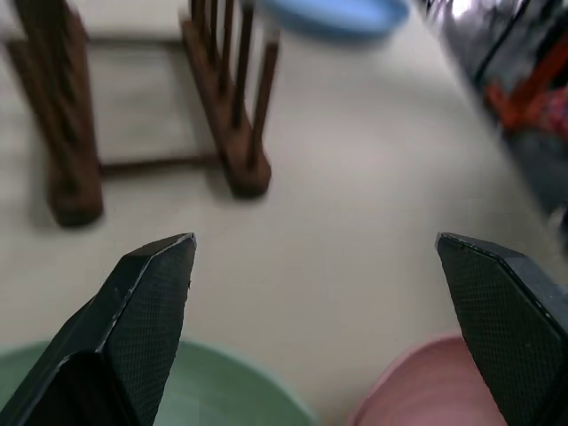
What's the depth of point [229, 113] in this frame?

Point [229, 113] sits about 21.8cm away.

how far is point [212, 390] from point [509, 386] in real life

Around 9.2cm, point to point.

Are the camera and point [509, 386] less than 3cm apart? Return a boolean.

False

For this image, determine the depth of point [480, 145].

Point [480, 145] sits about 28.4cm away.

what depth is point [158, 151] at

The depth is 20.5cm.

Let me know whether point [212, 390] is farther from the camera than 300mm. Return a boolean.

False

